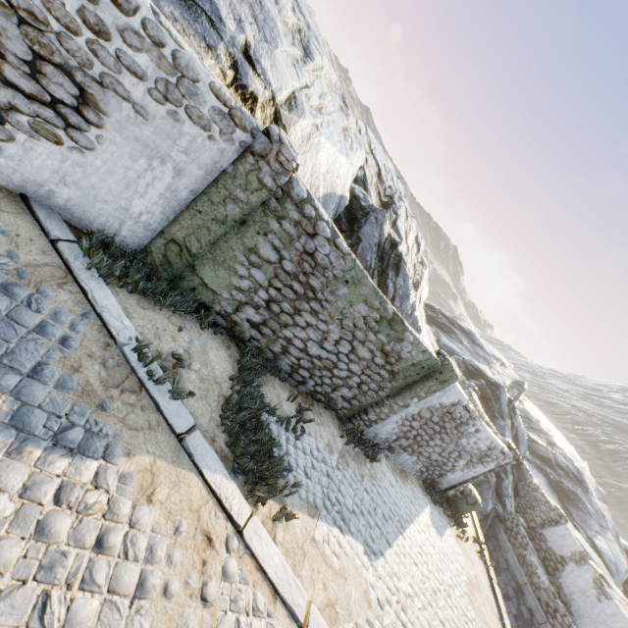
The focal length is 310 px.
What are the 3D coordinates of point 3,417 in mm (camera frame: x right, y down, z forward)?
(-2766, 922, 2797)

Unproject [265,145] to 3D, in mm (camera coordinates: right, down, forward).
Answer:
(-696, -2412, 4500)

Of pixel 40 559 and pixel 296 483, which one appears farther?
pixel 296 483

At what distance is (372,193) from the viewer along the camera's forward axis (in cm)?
1309

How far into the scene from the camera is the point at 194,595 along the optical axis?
10.6 feet

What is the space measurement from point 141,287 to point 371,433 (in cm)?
709

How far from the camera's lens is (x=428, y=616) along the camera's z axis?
653 centimetres

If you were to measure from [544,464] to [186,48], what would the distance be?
33.6 m

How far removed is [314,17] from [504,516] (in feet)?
81.3

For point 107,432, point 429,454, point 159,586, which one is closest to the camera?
point 159,586

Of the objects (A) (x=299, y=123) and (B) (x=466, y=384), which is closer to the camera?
(A) (x=299, y=123)

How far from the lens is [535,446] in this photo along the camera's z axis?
26.2 metres

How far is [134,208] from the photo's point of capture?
15.7 feet

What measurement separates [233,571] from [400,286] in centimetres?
777

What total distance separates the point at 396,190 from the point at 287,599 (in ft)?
56.6

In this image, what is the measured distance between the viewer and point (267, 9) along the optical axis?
5.76 m

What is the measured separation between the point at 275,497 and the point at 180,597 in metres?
1.96

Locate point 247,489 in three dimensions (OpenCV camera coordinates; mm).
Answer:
(-967, 2556, 4582)

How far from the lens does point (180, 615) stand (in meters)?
3.03

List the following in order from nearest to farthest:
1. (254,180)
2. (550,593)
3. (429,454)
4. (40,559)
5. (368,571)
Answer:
(40,559)
(254,180)
(368,571)
(429,454)
(550,593)

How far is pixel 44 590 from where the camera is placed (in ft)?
7.91

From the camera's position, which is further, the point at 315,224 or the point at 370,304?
the point at 370,304

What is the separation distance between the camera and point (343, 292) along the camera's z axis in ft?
20.1
